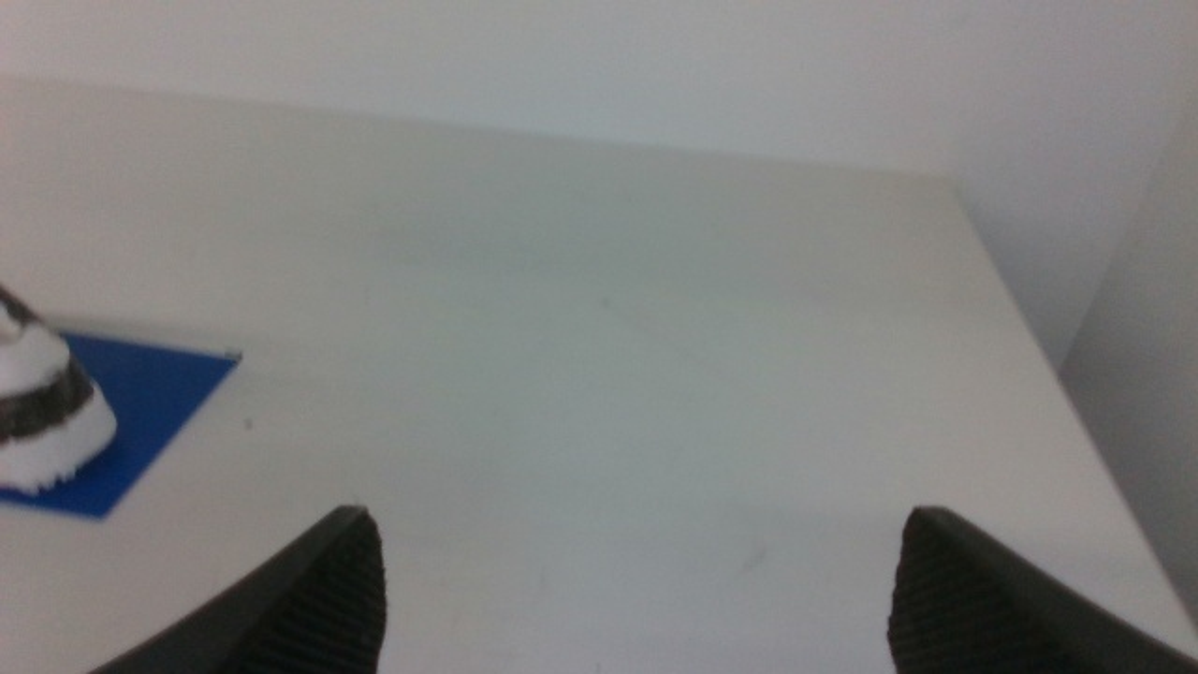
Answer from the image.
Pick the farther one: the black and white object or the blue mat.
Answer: blue mat
